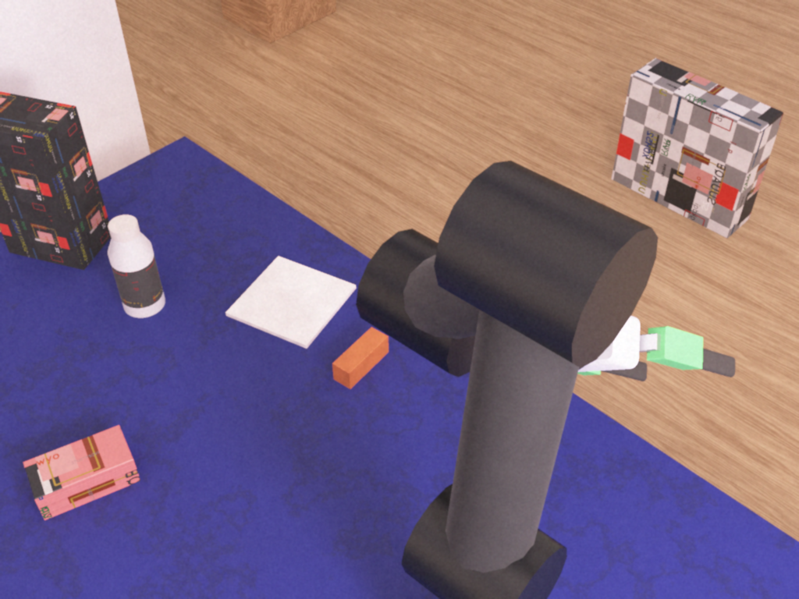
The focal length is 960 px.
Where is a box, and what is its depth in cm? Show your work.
Pixel: (81, 472)
Opposite edges: (69, 444), (92, 500)
Apparent size = sqrt((92 - 69)^2 + (500 - 444)^2) = 61 px
True size: about 5.6 cm
Distance = focal length * true size / apparent size = 960 * 5.6 / 61 = 88.1 cm
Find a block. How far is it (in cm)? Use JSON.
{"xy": [360, 357], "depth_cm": 98.6}
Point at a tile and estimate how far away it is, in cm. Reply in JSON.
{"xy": [291, 301], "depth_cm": 107.5}
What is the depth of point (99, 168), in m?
1.396
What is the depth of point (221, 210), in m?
1.197
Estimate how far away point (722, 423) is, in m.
1.862
